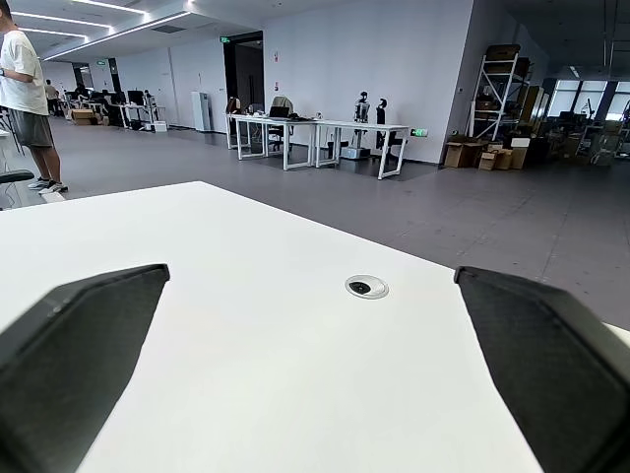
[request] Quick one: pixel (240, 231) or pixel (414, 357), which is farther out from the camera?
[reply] pixel (240, 231)
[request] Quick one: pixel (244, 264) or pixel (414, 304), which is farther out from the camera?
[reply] pixel (244, 264)
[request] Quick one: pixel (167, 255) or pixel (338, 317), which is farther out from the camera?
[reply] pixel (167, 255)
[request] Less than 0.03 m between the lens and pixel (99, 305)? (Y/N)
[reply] N
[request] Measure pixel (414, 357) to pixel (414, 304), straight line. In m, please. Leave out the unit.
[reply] 0.095
